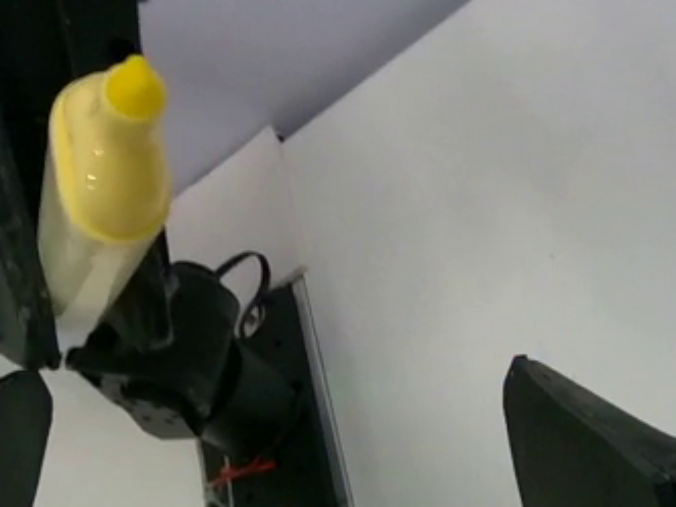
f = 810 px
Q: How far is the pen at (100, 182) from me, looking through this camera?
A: 118 mm
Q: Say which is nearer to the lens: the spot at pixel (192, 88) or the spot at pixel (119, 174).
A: the spot at pixel (119, 174)
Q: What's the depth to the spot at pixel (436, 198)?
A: 543 mm
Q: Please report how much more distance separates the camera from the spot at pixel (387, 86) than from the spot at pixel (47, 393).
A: 497 mm
